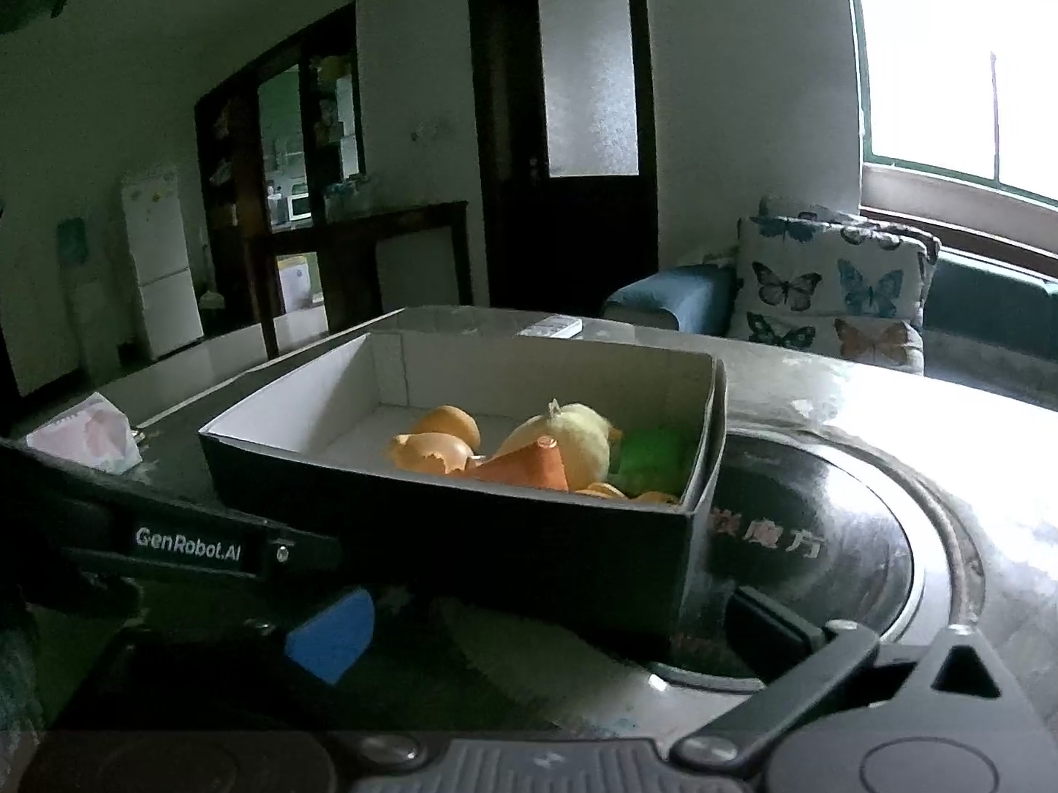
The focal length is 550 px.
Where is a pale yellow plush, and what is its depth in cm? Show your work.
Location: (573, 439)
Edge pixels: (522, 423), (609, 462)
Span in the image = √((609 - 522)² + (462 - 423)²) = 95 px
Physical span ≈ 5.1 cm
Depth = focal length × physical span / span in the image = 550 × 5.1 / 95 = 29.5 cm
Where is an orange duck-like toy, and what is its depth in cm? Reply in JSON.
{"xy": [435, 446], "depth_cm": 28.4}
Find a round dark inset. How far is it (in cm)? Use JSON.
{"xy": [803, 545], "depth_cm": 28.0}
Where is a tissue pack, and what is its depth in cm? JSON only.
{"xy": [84, 439], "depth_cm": 33.8}
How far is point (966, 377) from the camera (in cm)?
131.3
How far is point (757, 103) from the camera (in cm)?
150.5
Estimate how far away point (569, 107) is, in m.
2.17
